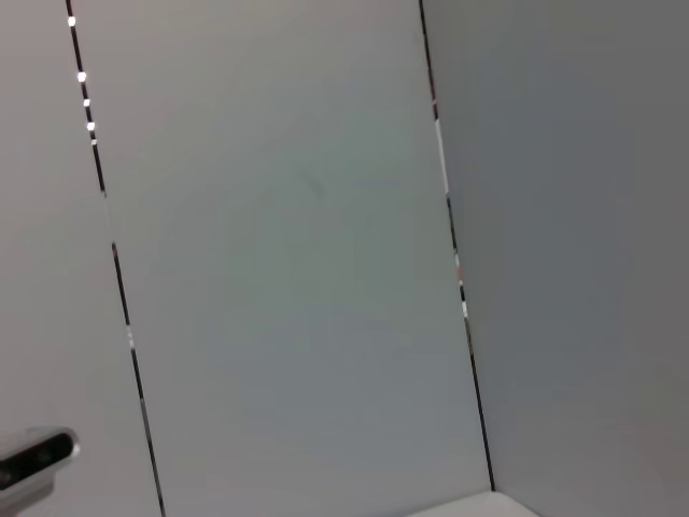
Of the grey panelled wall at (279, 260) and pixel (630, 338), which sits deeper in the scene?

The grey panelled wall at (279, 260).

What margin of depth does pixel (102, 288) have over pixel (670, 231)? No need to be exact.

Around 7 in deeper.

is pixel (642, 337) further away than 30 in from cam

No.

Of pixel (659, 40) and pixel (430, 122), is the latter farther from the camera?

Yes.

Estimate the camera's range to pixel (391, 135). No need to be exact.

33 in or so.

